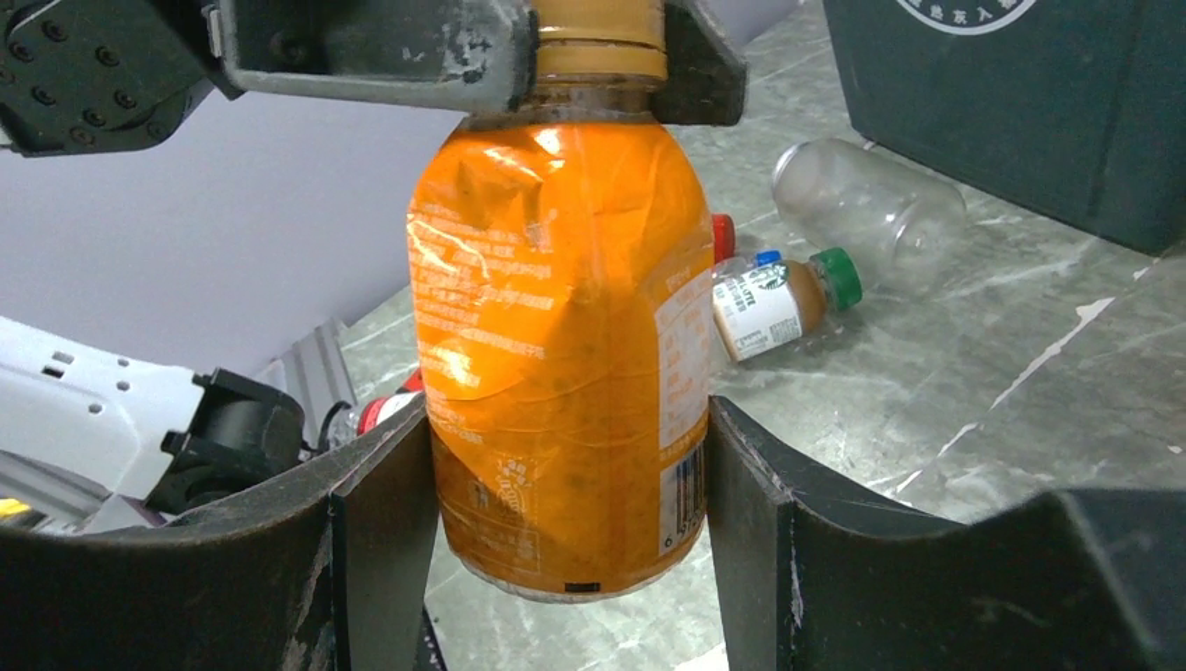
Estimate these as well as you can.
the blue cap at (x=768, y=257) to the orange bottle at (x=561, y=220) straight line (cm)	35.7
the orange bottle longest visible dimension (cm)	9.5
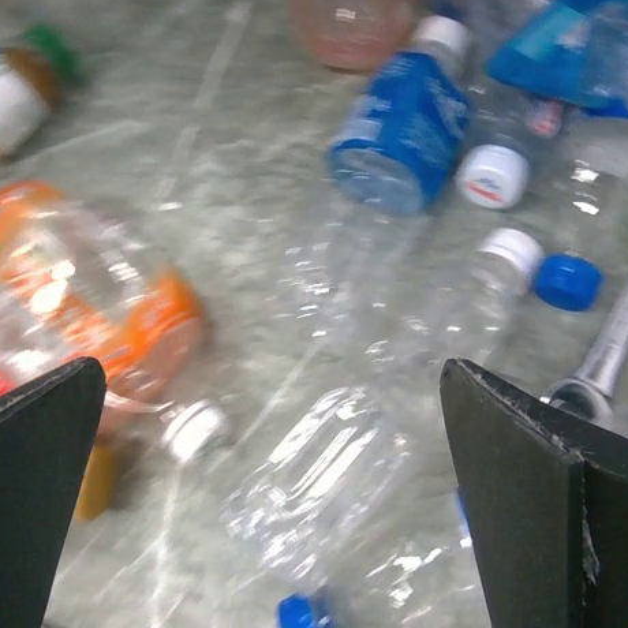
the blue-labelled bottle at (x=397, y=142) longest visible dimension (cm)	12.0
